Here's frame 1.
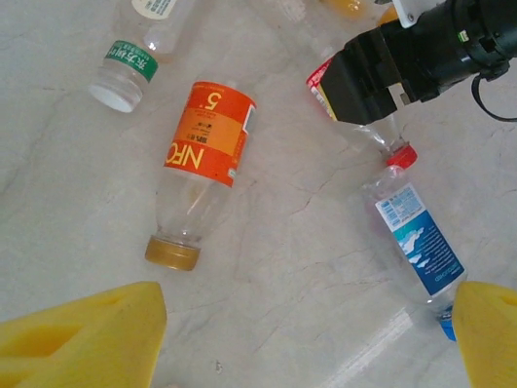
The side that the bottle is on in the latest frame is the left.
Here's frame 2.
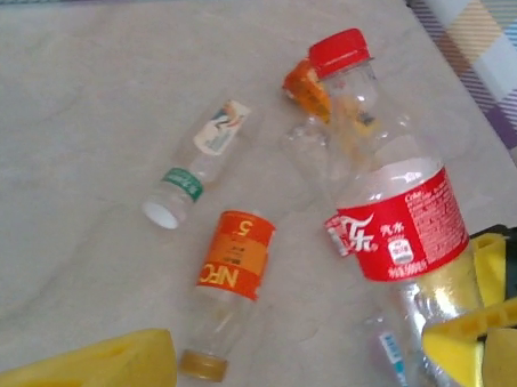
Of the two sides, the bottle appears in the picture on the right.
